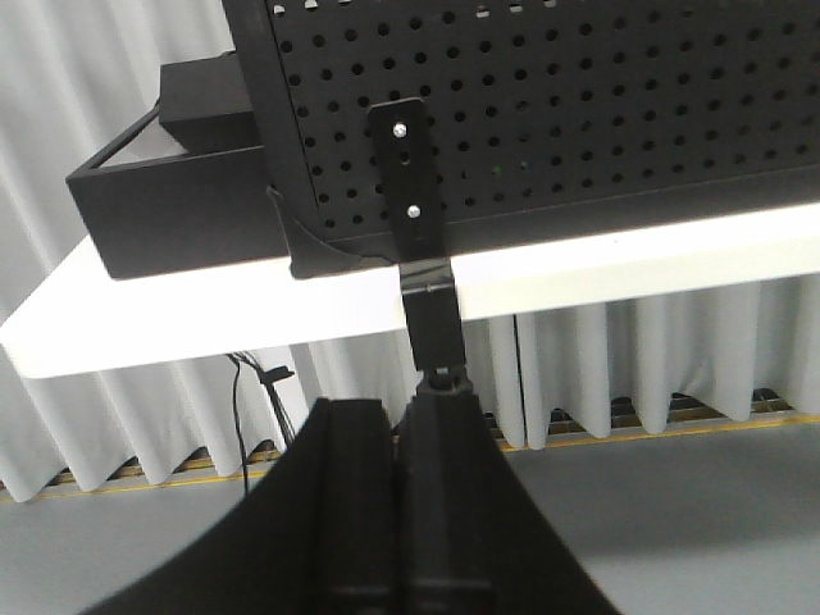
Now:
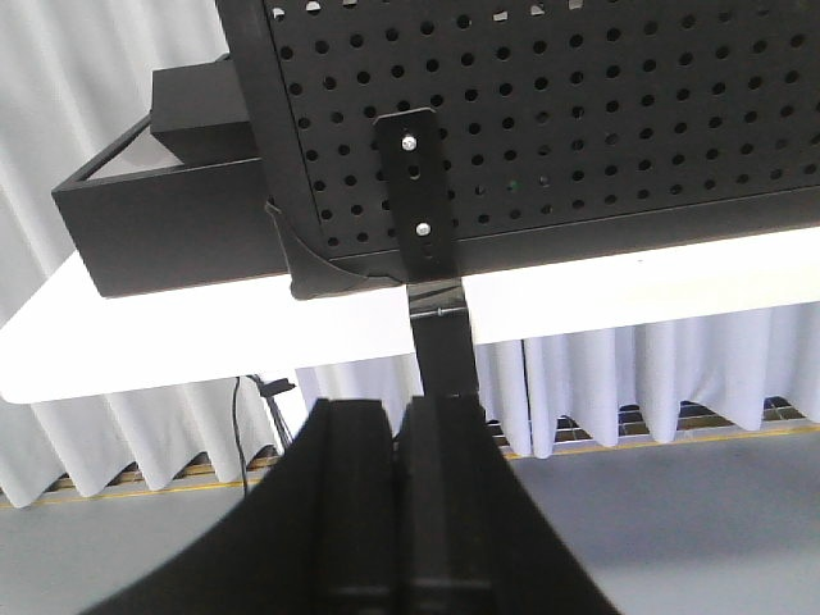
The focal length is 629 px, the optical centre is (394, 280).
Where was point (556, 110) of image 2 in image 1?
[535, 100]
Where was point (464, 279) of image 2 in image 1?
[453, 259]
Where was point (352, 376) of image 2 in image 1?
[349, 369]
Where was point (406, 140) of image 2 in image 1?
[397, 127]
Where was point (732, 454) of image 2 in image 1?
[721, 444]
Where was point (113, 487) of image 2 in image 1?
[114, 481]
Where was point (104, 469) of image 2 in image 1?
[105, 463]
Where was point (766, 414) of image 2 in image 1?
[756, 406]
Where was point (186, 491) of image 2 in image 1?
[186, 485]
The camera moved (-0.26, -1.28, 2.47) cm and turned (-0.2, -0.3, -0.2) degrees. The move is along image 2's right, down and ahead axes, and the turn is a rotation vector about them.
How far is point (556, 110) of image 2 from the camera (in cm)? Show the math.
In image 1: (535, 100)
Lens distortion: small
Without the rotation = (535, 100) rotated by (0.2, 0.3, 0.2) degrees = (539, 98)
Shift in x = 539 − 556 = -17 px
Pixels from centre = 539 − 394 = 145 px
Depth = (focal length × move right − pixels from centre × move ahead) / shift = (629 × (-0.26) − 145 × 2.47) / (-17) = (-163.54 − 358.15) / (-17) = -521.69 / (-17) = 30.7 cm
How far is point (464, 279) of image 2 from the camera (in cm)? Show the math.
In image 1: (453, 259)
Lens distortion: small
Without the rotation = (453, 259) rotated by (0.2, 0.3, 0.2) degrees = (456, 257)
Shift in y = 257 − 279 = -22 px
Pixels from centre = 257 − 280 = -23 px
Depth = (focal length × move down − pixels from centre × move ahead) / shift = (629 × (-1.28) − (-23) × 2.47) / (-22) = (-805.12 − (-56.81)) / (-22) = -748.31 / (-22) = 34.0 cm
